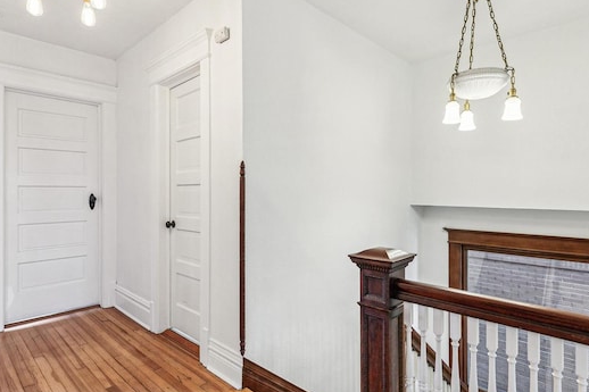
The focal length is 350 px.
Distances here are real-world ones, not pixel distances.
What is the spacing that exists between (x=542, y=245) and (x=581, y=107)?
1.30 m

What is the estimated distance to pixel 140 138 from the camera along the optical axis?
326 centimetres

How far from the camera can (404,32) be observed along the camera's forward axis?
3179 mm

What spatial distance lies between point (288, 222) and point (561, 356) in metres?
1.68

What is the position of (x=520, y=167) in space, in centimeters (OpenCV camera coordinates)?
(215, -27, 329)

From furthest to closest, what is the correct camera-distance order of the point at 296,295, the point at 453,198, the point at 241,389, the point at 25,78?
the point at 453,198
the point at 25,78
the point at 296,295
the point at 241,389

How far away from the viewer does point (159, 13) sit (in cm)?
278

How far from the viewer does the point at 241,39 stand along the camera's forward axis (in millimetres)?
2189

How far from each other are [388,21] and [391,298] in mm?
2509

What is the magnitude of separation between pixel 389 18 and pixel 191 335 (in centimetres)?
306

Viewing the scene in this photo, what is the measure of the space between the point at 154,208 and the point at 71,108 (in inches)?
57.4

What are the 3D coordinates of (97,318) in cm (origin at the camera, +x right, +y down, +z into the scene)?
(-182, 113, 333)

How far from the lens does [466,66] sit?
3579 millimetres

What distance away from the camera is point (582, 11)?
2.79 m

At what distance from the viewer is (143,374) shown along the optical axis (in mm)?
2337

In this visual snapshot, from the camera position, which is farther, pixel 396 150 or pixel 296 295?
pixel 396 150

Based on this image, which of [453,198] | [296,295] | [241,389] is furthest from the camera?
[453,198]

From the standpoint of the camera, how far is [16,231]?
3244 mm

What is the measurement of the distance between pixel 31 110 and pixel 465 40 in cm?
412

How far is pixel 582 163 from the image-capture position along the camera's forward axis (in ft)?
9.69

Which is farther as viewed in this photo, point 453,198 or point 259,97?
point 453,198

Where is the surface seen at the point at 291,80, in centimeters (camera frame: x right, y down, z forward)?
(-2, -83, 250)
